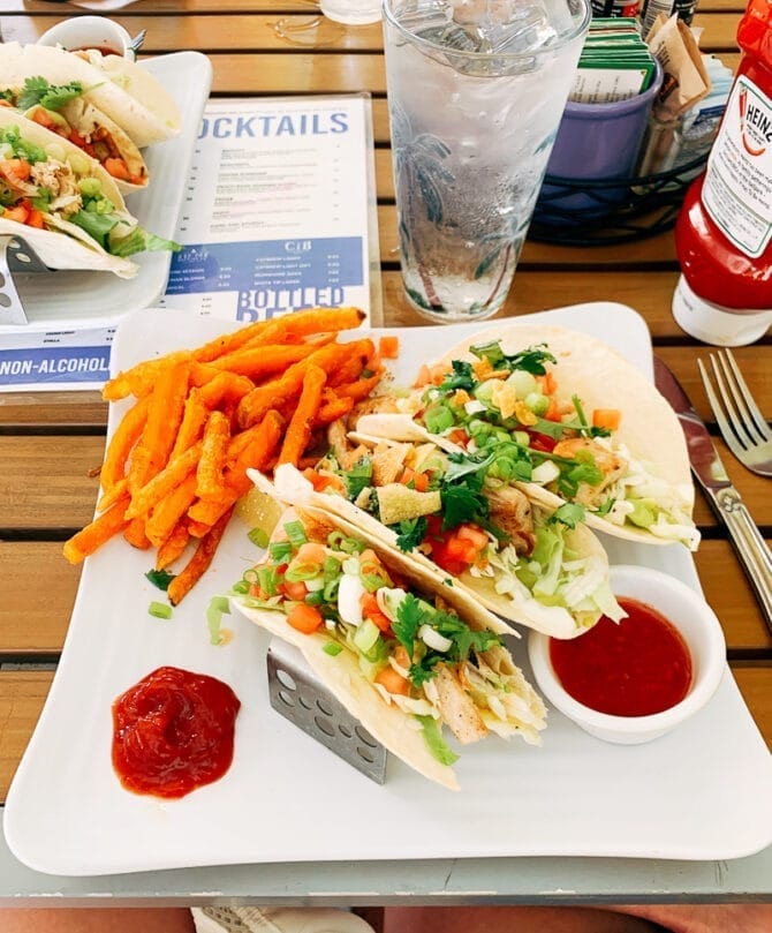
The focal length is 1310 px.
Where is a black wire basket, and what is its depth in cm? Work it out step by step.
Position in the image: (611, 207)
Edges: (532, 223), (701, 170)
Size in pixels = √((701 − 532)² + (223 − 170)²) = 177 px
Actual size ≈ 9.4 cm
Depth = focal length × actual size / size in pixels = 1310 × 9.4 / 177 = 69.6 cm
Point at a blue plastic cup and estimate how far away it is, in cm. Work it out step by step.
Position in the image: (595, 155)
Edges: (550, 222), (658, 62)
Size in pixels = √((658 − 550)² + (222 − 62)²) = 193 px
Actual size ≈ 9.7 cm
Depth = focal length × actual size / size in pixels = 1310 × 9.7 / 193 = 65.8 cm
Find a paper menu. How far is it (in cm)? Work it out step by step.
Position in the image: (279, 209)
Edges: (228, 317), (332, 98)
Size in pixels = √((332 − 228)² + (317 − 98)²) = 242 px
Actual size ≈ 13.5 cm
Depth = focal length × actual size / size in pixels = 1310 × 13.5 / 242 = 73.1 cm
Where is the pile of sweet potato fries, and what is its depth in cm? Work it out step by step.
Position in the image: (220, 430)
Edges: (70, 562), (358, 310)
Size in pixels = √((358 − 70)² + (562 − 310)²) = 383 px
Actual size ≈ 17.0 cm
Depth = focal length × actual size / size in pixels = 1310 × 17.0 / 383 = 58.1 cm
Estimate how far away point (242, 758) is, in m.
0.504
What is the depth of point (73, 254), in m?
0.633
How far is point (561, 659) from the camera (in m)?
0.521
